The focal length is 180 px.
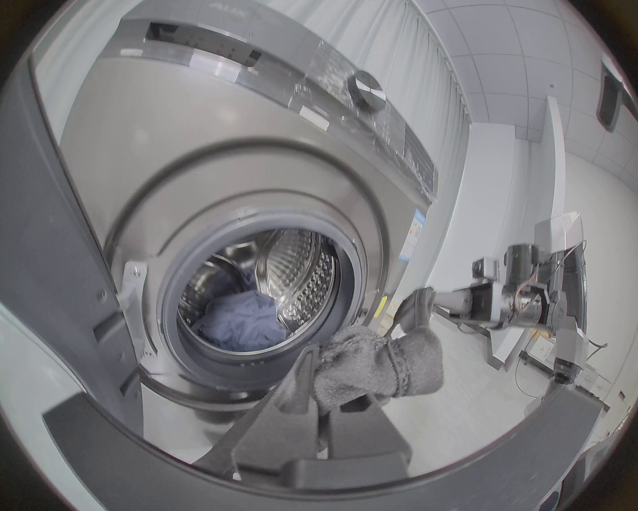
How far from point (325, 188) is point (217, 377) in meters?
0.328

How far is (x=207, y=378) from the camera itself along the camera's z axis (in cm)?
20.5

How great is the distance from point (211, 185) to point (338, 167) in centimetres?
14.7

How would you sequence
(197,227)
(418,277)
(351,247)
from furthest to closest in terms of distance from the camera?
(418,277)
(351,247)
(197,227)

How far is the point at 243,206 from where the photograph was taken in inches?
6.50

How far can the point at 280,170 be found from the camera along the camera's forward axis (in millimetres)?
173

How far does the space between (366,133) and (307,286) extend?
49.5cm

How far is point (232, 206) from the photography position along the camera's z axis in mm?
160

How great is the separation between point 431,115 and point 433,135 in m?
0.175

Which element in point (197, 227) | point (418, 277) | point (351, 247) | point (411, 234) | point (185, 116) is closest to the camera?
point (185, 116)

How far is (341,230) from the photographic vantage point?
24.2 centimetres

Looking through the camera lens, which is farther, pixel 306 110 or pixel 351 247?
pixel 351 247

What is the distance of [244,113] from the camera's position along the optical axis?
0.403 ft

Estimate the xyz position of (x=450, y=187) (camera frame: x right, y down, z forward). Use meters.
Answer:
(1.554, -0.800, 1.681)

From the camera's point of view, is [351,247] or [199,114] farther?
[351,247]

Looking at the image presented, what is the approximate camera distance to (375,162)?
0.222 meters

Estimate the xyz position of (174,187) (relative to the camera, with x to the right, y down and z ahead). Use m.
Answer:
(-0.130, -0.061, 0.123)

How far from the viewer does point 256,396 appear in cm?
28.2

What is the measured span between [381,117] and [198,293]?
58.7 cm

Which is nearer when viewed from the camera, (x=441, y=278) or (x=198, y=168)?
(x=198, y=168)

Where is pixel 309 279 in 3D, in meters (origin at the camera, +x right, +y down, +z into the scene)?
(-0.032, 0.082, 0.598)

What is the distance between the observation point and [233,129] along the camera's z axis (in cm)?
12.5

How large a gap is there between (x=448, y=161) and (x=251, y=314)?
2.212 meters
